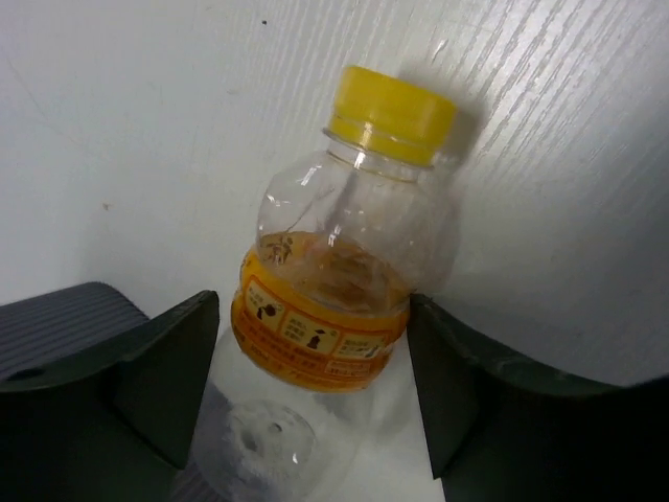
Operator: Estimate depth: pixel 560,44. Use centimetres. Digits only.
Robot: 10.8
Operator: As seen in the photo, which lies farther from the camera: pixel 346,210 or pixel 445,474?
Robot: pixel 346,210
Operator: How far is pixel 598,40 from me, looking through this camera? Use centimetres. Digits only.
Robot: 10.3
